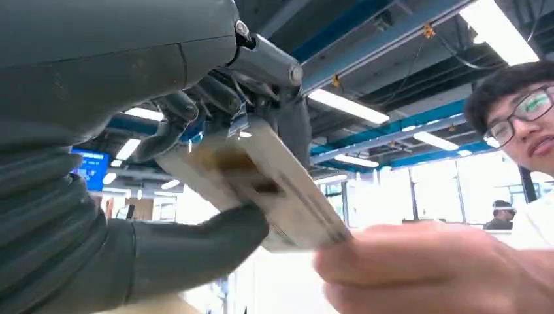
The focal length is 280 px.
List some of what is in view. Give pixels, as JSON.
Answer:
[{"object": "pale card", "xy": [261, 184]}]

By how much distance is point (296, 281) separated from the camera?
15.02 inches
